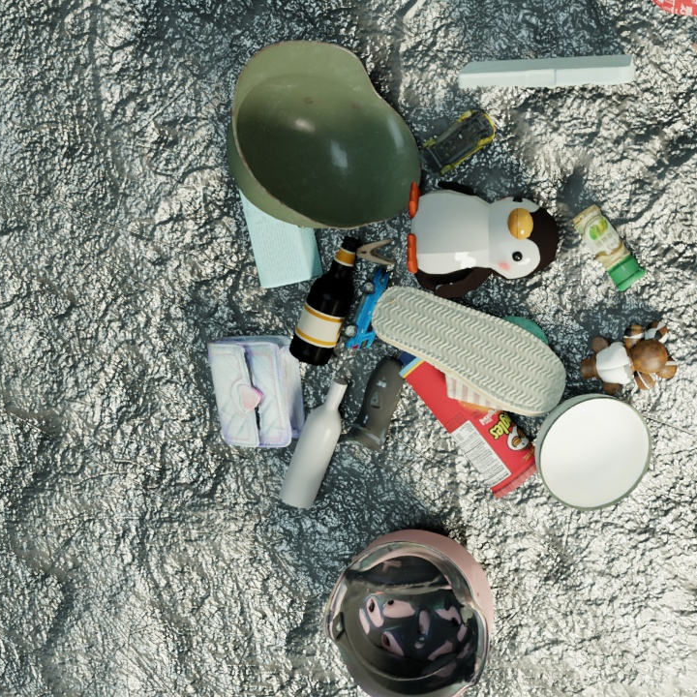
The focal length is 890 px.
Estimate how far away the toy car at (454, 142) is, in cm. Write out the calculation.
Endpoints: (427, 167), (493, 121)
Physical size ~ 10.4 cm
Size in pixels = sqrt((493 - 427)**2 + (167 - 121)**2) = 80 px
Distance = focal length * physical size / size in pixels = 890 * 10.4 / 80 = 115.7 cm
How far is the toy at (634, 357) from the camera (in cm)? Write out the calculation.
Endpoints: (580, 372), (666, 349)
Physical size ~ 11.4 cm
Size in pixels = sqrt((666 - 580)**2 + (372 - 349)**2) = 89 px
Distance = focal length * physical size / size in pixels = 890 * 11.4 / 89 = 114.0 cm
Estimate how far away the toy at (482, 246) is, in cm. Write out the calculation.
Endpoints: (406, 242), (559, 242)
Physical size ~ 19.5 cm
Size in pixels = 559 - 406 = 153 px
Distance = focal length * physical size / size in pixels = 890 * 19.5 / 153 = 113.4 cm
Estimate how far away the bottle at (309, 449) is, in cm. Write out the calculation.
Endpoints: (342, 374), (291, 506)
Physical size ~ 20.2 cm
Size in pixels = sqrt((342 - 291)**2 + (506 - 374)**2) = 142 px
Distance = focal length * physical size / size in pixels = 890 * 20.2 / 142 = 126.6 cm
